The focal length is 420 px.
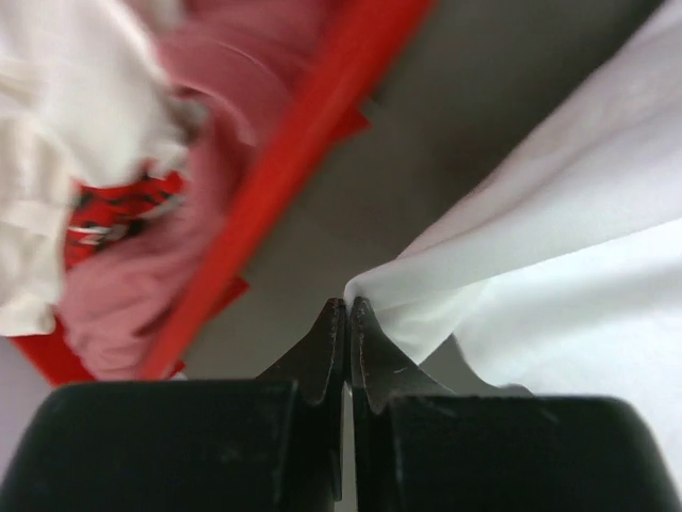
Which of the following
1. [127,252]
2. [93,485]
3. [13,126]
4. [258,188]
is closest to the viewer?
[93,485]

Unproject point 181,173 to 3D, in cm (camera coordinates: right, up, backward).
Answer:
(-8.0, 4.0, -20.0)

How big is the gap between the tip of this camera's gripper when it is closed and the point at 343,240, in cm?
9.1

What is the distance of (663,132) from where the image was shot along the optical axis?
13.4 centimetres

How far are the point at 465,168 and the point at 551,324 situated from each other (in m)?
0.080

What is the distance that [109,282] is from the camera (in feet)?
0.745

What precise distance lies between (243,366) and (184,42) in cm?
25.9

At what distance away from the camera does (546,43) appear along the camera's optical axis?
0.150 meters

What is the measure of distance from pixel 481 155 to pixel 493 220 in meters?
0.045

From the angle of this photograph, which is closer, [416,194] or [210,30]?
[210,30]

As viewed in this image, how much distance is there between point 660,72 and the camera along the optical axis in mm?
132

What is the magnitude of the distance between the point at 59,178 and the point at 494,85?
212 mm

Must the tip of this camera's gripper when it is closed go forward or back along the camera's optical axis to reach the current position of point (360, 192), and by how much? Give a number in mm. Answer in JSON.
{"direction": "forward", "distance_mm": 66}

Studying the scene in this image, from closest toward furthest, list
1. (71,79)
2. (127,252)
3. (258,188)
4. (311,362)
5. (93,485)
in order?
(93,485), (311,362), (258,188), (71,79), (127,252)

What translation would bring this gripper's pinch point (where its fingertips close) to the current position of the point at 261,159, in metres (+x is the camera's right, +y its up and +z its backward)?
(-0.029, 0.052, 0.010)

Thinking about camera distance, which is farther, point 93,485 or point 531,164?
point 531,164

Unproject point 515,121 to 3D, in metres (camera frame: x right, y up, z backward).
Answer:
(0.068, 0.055, -0.167)

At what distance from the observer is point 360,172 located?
210 mm

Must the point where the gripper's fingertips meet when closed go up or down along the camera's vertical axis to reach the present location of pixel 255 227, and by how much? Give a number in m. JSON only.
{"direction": "up", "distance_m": 0.030}

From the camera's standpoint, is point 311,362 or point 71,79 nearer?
point 311,362

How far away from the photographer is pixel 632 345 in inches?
6.94

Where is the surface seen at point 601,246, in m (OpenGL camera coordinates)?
(0.101, 0.004, -0.163)

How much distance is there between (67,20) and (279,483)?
0.200m

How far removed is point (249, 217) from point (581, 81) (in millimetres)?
131

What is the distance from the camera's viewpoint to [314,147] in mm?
131

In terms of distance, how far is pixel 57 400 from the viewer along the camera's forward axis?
3.4cm

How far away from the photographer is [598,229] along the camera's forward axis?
0.145m
